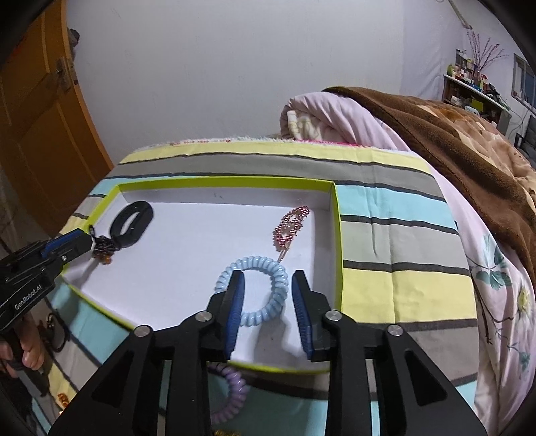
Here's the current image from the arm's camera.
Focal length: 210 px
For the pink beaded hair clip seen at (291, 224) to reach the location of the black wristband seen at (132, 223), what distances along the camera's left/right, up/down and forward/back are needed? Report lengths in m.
Left by 0.167 metres, up by 0.001 metres, forward by 0.006 metres
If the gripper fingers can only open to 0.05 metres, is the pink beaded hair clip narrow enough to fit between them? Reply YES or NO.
YES
